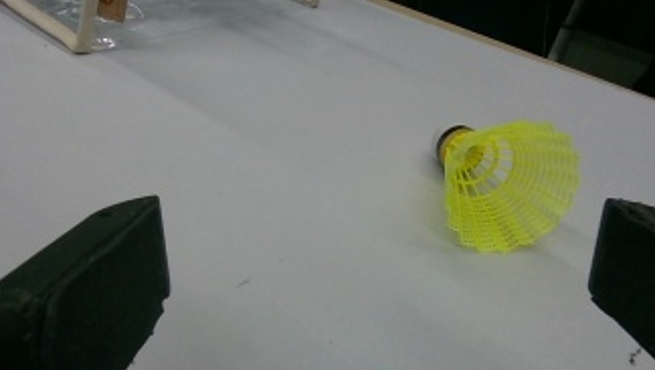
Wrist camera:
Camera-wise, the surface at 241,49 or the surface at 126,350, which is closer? the surface at 126,350
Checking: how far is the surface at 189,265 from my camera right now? 18.0 cm
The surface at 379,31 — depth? 43.1 cm
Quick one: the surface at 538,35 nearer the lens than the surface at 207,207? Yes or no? no
